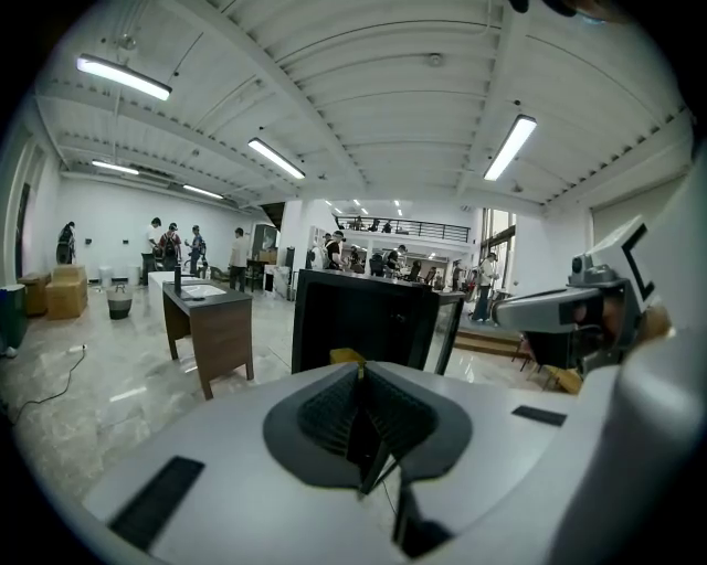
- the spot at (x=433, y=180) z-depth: 2.8m
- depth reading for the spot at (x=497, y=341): 2.4m
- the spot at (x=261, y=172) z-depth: 2.9m
